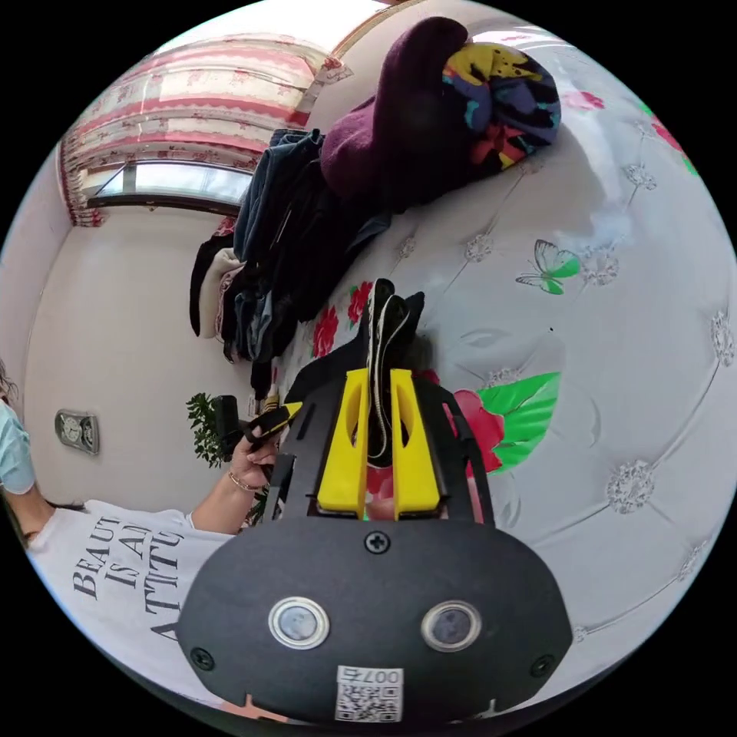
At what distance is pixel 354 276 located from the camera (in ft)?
1.409

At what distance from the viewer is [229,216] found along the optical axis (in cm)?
112.5

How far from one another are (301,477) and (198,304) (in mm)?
936

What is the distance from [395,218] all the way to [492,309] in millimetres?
273

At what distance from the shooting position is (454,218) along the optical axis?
0.708 feet

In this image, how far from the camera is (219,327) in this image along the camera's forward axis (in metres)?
0.745

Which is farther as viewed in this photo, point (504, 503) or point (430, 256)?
point (430, 256)

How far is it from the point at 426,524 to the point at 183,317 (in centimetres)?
202.5

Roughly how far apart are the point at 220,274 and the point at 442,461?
2.878 ft

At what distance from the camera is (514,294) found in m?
0.155

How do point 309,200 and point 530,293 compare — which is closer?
point 530,293

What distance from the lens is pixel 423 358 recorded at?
0.241m

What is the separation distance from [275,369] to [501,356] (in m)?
1.113

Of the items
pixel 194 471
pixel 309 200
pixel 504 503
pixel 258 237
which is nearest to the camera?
pixel 504 503

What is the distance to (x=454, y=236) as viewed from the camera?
8.54 inches

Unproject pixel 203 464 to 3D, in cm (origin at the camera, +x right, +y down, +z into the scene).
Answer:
(-125.1, 68.4, 125.6)

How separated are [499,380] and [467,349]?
46 millimetres

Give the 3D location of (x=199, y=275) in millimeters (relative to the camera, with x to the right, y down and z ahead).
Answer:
(-617, -359, 591)

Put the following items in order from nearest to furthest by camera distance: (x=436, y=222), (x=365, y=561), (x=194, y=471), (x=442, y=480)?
(x=365, y=561)
(x=442, y=480)
(x=436, y=222)
(x=194, y=471)

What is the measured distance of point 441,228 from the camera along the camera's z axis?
23.5 centimetres

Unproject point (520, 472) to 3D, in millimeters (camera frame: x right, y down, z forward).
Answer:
(119, 77, 132)

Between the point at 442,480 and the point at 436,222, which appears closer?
the point at 442,480

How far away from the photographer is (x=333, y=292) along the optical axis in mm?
518
